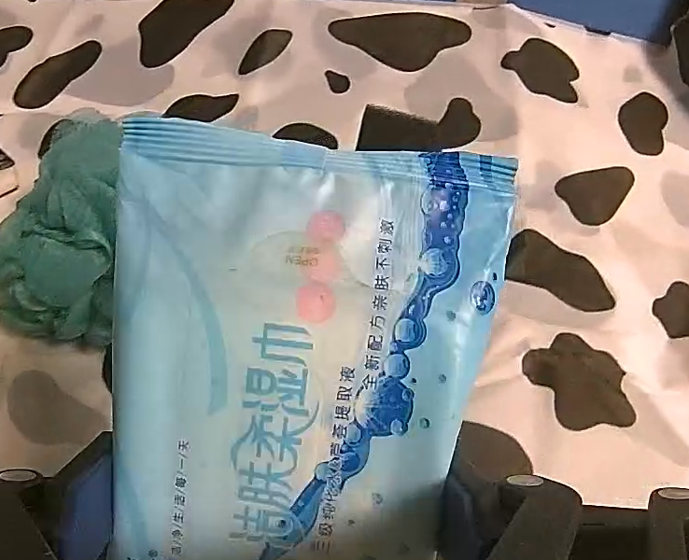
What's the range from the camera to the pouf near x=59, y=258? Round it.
0.29m

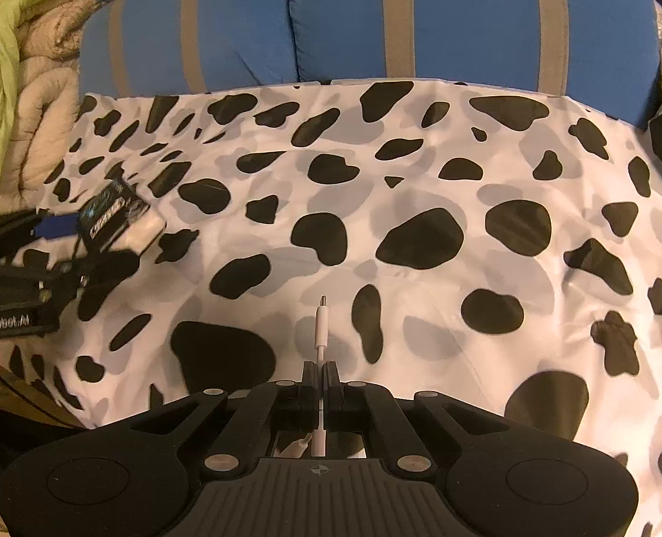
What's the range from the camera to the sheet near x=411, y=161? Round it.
0.37m

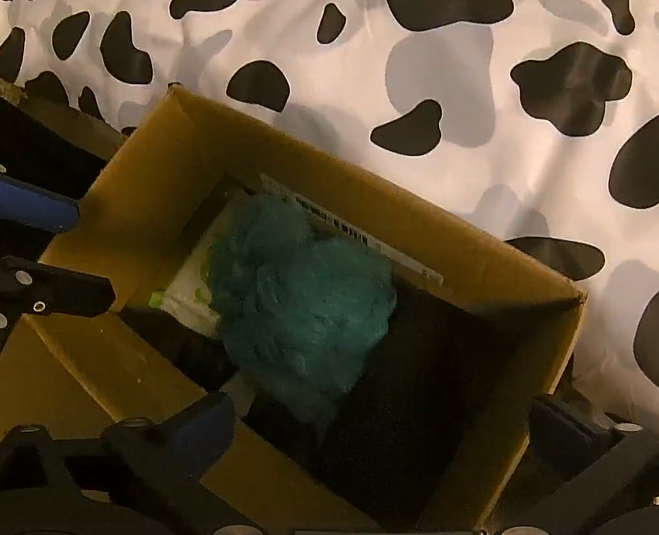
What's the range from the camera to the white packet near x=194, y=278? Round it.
0.36m

